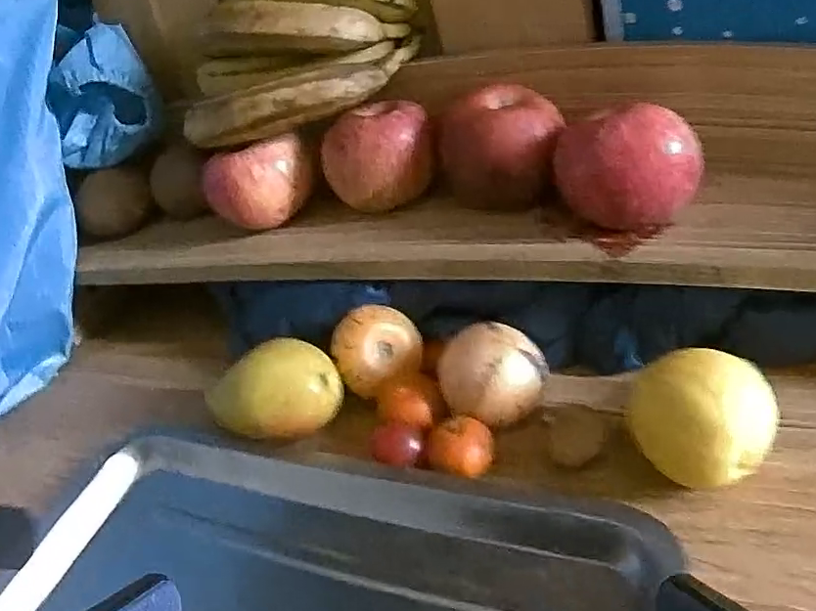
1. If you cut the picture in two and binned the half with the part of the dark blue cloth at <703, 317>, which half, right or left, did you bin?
right
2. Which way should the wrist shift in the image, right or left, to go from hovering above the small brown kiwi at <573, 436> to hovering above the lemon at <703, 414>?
right
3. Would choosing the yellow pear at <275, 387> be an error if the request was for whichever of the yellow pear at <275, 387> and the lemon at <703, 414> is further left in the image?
no
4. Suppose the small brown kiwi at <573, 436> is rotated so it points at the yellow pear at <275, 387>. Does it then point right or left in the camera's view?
left
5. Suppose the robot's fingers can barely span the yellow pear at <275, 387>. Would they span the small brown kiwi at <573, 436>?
yes
